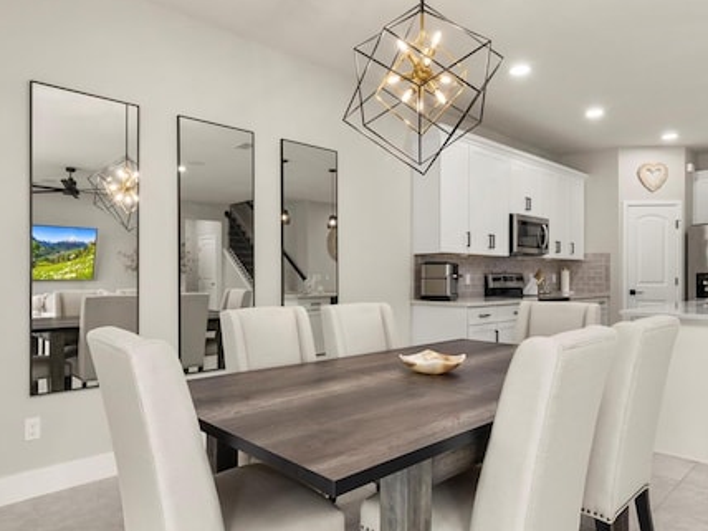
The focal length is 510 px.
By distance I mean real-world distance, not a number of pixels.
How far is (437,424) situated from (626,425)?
0.67 meters

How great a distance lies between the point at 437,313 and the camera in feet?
14.5

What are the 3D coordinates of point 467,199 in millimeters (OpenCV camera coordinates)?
(1034, -599, 4730)

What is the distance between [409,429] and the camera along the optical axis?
1315 millimetres

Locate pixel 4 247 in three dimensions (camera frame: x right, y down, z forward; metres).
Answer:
(-1.71, -0.09, 2.50)

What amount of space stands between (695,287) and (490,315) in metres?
3.31

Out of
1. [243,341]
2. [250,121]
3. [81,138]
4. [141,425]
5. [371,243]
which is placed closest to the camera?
[141,425]

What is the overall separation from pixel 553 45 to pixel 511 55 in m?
0.28

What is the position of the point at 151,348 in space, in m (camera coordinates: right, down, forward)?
(-0.46, 0.19, 1.15)

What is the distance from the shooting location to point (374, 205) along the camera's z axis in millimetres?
4328

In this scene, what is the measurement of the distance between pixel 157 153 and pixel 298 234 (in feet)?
3.59

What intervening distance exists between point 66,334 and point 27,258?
17.1 inches

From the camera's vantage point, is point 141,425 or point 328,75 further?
point 328,75

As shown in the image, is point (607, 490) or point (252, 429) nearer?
point (252, 429)

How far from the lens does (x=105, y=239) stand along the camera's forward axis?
2.83m

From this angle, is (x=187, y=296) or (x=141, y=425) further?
(x=187, y=296)

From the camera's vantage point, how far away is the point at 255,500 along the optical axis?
1.47 m

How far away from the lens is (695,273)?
611cm

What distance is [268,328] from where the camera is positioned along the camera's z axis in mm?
2420

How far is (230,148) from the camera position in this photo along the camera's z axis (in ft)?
11.1

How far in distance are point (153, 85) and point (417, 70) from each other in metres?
1.84

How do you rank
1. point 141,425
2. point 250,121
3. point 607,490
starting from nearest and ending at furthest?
1. point 141,425
2. point 607,490
3. point 250,121

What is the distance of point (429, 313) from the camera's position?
4.49 m
